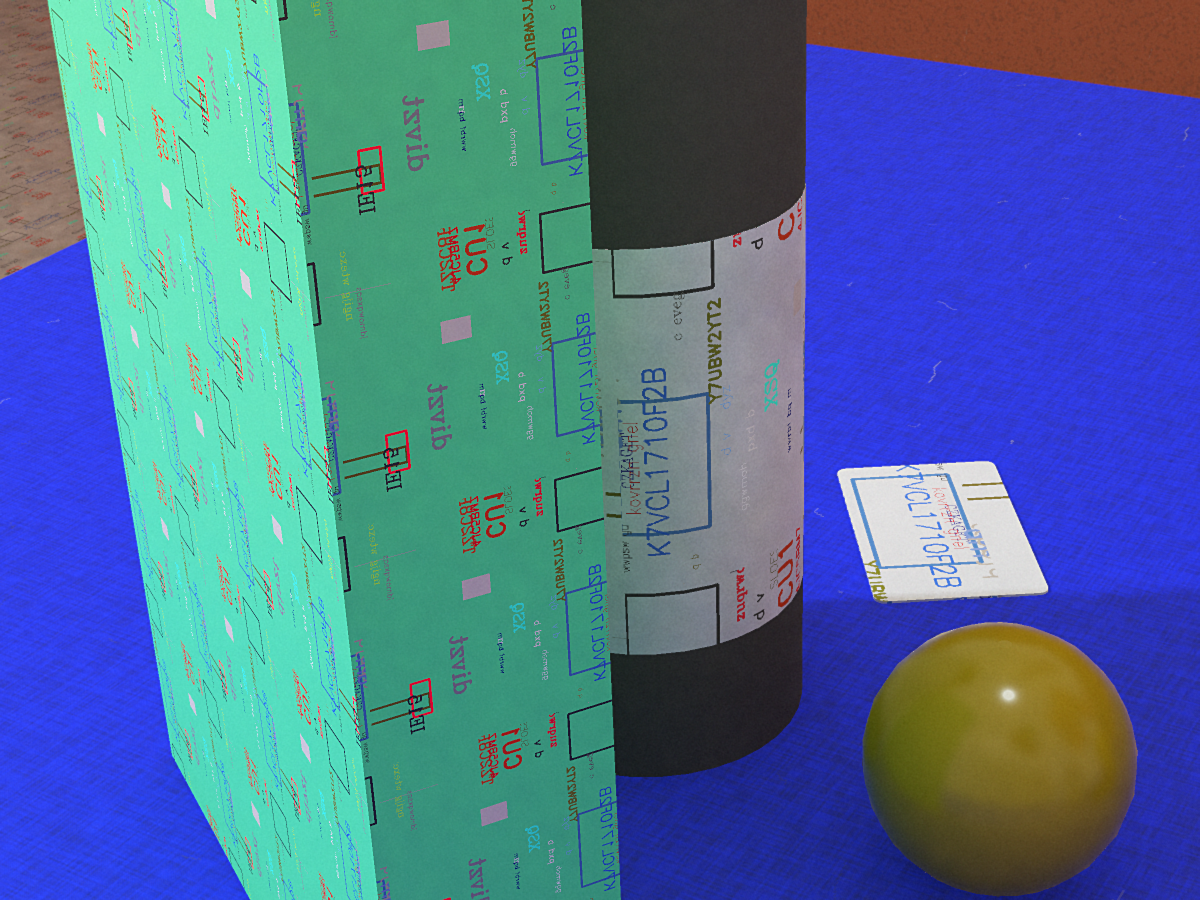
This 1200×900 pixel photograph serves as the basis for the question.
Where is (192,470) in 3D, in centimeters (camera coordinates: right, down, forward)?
(-9.1, 0.5, 46.9)

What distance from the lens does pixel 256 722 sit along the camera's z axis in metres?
0.47

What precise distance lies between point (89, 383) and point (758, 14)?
1.325 ft

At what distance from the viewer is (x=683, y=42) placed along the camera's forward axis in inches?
18.87

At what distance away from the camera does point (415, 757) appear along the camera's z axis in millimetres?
397

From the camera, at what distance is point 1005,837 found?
0.49 m

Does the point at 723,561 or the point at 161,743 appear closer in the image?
the point at 723,561

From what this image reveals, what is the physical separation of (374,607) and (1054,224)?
1.956 feet

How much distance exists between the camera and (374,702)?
388 mm

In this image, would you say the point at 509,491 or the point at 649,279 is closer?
the point at 509,491

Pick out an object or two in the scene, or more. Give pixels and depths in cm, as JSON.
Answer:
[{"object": "card", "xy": [939, 533], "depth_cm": 68.1}]

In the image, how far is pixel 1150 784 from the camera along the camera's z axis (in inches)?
22.13

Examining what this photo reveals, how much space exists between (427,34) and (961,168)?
0.67m

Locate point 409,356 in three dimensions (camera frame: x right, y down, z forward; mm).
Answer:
(-33, -16, 361)

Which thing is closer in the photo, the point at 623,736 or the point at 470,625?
the point at 470,625

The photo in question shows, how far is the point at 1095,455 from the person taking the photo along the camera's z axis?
725 millimetres

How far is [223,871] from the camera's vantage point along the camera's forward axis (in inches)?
21.47

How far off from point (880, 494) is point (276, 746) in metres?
0.30
